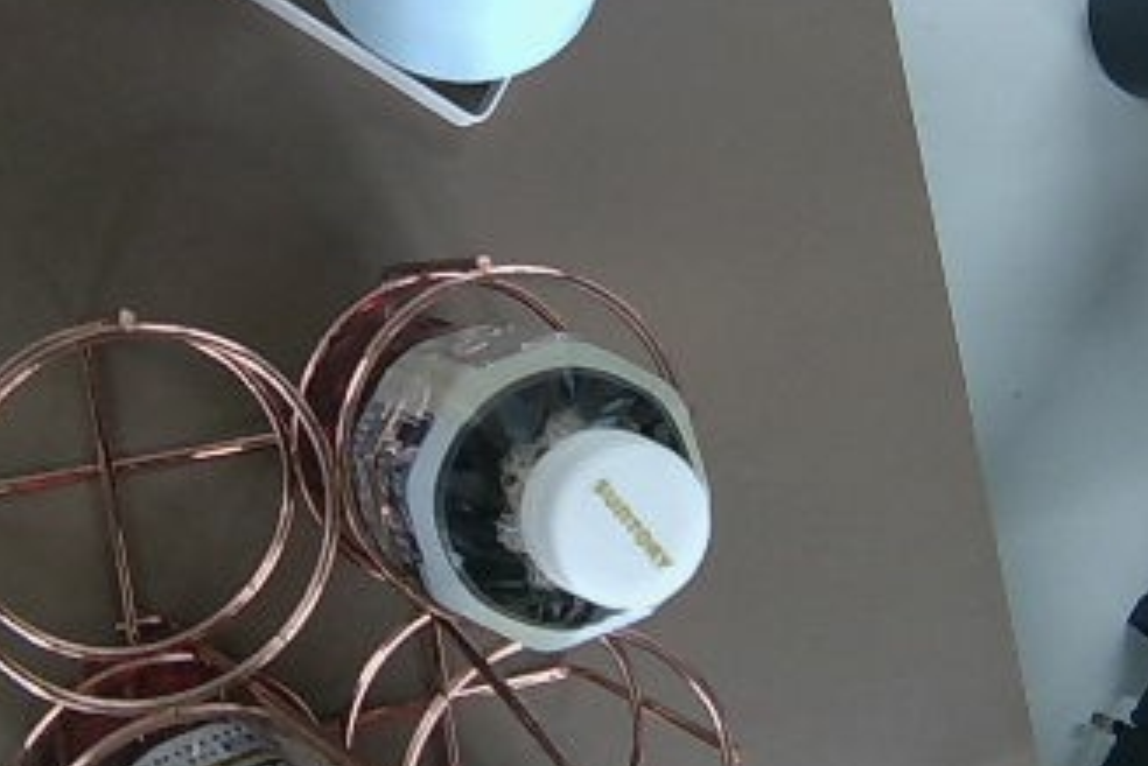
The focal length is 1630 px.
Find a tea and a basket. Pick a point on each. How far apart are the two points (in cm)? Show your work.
Tea: pixel (533, 494), depth ≈ 28.9 cm
Basket: pixel (96, 494), depth ≈ 46.7 cm
Difference in the image plane ≈ 12.3 cm
Depth difference = 46.7 - 28.9 = 17.8 cm
Distance = √(difference in the image plane² + depth difference²) = √(12.3² + 17.8²) = 21.6 cm
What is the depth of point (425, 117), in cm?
49.6
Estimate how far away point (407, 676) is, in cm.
49.4
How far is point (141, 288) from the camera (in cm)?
47.1
